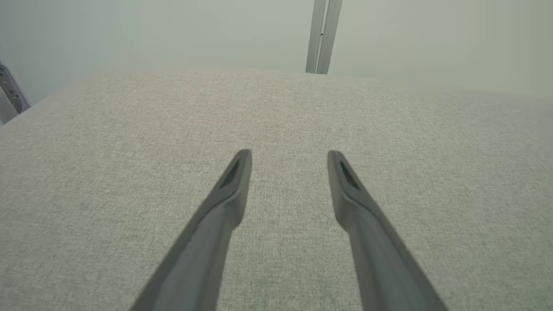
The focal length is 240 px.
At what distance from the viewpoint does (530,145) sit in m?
0.282

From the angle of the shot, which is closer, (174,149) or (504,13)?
(174,149)

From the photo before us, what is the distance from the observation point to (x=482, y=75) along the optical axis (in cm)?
75.9

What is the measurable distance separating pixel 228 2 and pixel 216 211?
72.1cm

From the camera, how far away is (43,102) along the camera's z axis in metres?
0.329

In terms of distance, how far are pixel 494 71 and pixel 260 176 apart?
0.976 m

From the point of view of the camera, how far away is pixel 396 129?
28.6 cm

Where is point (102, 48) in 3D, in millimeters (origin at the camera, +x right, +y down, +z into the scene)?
(-548, -338, 721)

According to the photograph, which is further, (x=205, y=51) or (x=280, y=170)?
(x=205, y=51)

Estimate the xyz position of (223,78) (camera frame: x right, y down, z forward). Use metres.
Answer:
(-0.086, -0.126, 0.379)

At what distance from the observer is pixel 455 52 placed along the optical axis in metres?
0.711

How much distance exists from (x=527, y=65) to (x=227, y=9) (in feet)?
3.306

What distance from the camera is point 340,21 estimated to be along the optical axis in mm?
658

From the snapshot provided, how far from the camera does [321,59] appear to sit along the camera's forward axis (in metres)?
0.733

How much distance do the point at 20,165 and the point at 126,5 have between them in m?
0.631

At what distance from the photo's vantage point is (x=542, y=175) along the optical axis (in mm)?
240

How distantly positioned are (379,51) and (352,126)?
566 millimetres

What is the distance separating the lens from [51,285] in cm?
15.1

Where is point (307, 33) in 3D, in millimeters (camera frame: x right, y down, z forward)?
(93, -366, 682)

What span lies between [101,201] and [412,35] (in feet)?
2.762

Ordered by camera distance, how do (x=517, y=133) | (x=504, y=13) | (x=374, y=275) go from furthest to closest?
(x=504, y=13), (x=517, y=133), (x=374, y=275)

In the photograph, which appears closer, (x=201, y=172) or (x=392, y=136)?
(x=201, y=172)

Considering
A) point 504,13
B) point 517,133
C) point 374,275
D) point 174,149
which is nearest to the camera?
point 374,275
